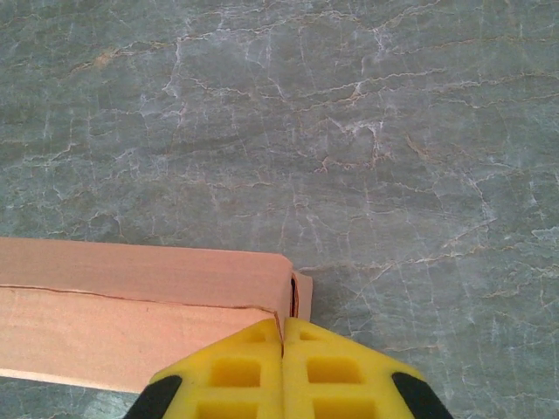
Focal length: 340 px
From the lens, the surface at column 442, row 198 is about 20.8cm away.
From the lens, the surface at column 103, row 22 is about 27.1cm away.
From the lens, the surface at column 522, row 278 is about 19.3cm away.
